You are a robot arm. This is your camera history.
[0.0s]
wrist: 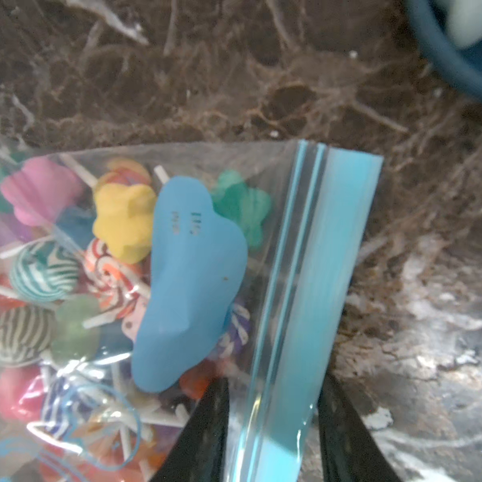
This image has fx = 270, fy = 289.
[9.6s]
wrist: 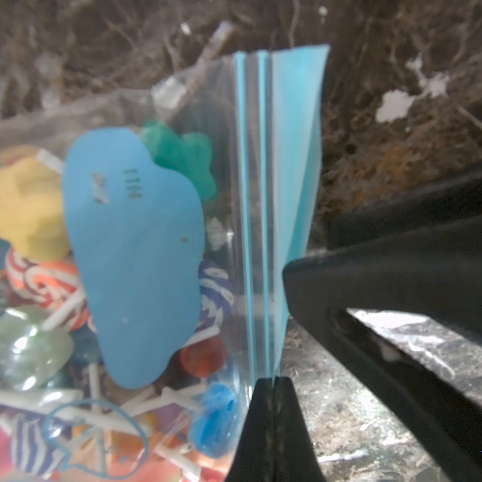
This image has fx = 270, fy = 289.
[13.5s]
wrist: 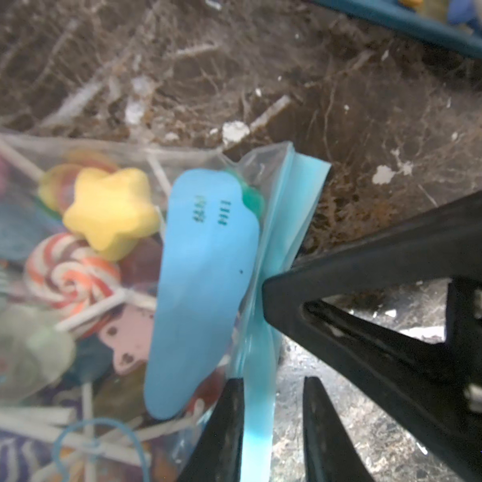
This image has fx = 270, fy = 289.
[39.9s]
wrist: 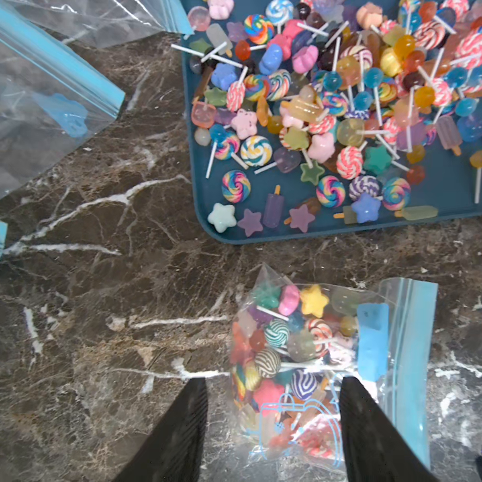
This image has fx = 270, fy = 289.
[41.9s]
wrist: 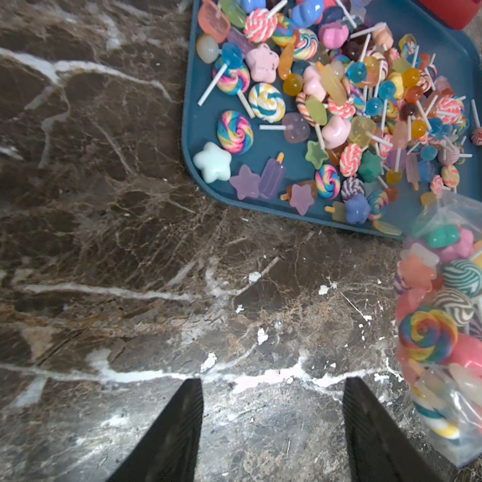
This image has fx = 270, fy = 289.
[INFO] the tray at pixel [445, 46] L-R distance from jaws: Right: 21.9 cm.
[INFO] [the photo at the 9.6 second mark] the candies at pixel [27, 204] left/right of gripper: Left.
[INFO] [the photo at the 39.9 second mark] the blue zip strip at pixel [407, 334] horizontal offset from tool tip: Right: 8.9 cm.
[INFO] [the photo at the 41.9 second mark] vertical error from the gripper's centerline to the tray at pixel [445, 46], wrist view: Up: 13.9 cm.
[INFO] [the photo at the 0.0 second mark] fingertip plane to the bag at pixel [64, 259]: 1.7 cm.
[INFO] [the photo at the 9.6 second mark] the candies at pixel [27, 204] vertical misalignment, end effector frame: Up: 6.6 cm.
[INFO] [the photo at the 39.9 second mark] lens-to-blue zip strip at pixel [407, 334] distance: 17.7 cm.
